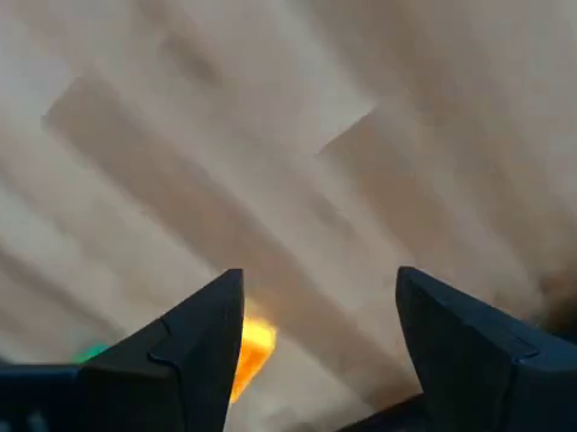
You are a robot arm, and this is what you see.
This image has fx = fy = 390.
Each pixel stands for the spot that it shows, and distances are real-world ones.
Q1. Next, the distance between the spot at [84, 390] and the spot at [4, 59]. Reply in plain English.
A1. I'd say 203mm.

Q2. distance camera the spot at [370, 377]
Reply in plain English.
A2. Somewhere near 287mm.

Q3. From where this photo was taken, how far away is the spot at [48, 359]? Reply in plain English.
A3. It's about 285mm away.

